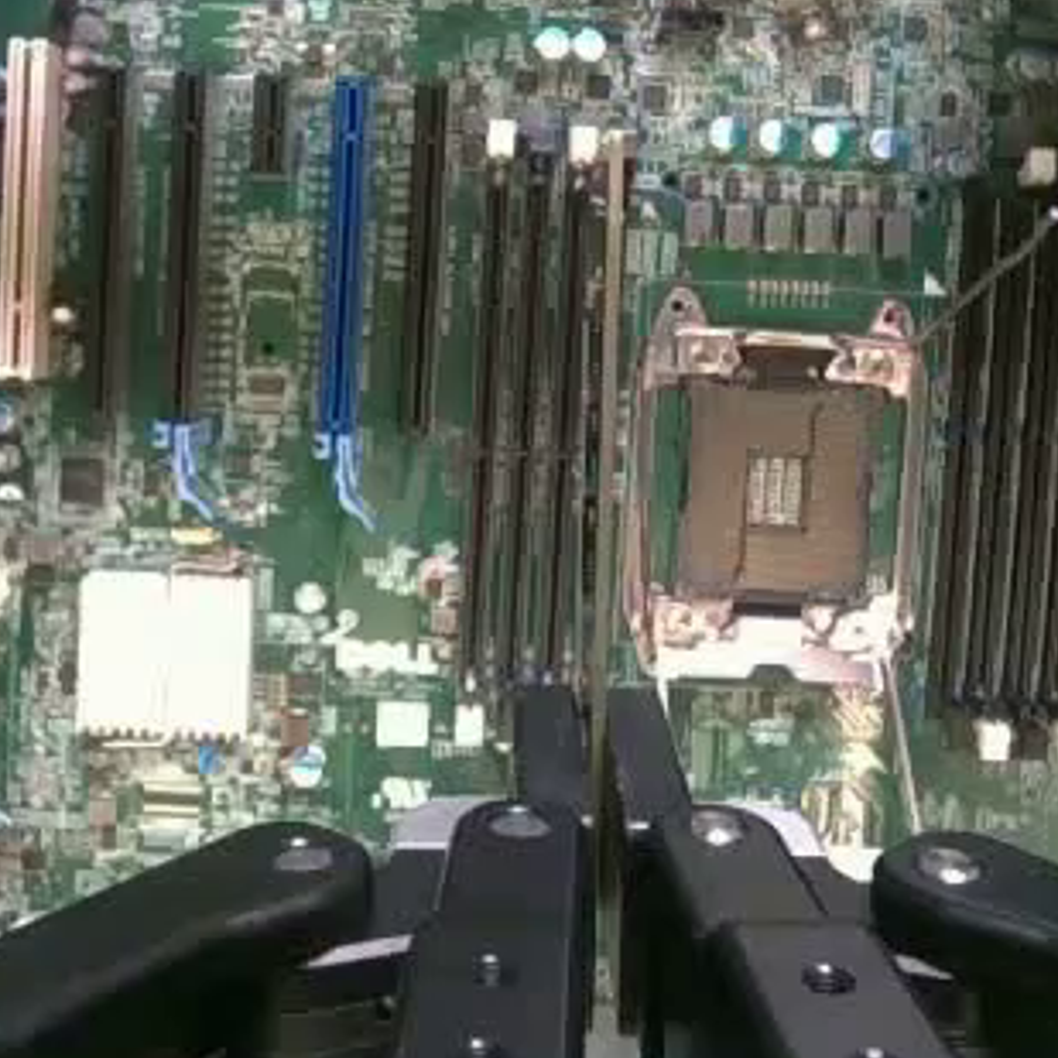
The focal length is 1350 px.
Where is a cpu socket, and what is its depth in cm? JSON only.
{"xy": [772, 549], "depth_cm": 35.3}
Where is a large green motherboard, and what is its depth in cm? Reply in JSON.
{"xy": [330, 453], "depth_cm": 34.1}
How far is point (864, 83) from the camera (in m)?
0.348
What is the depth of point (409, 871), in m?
0.111
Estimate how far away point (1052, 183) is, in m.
0.342
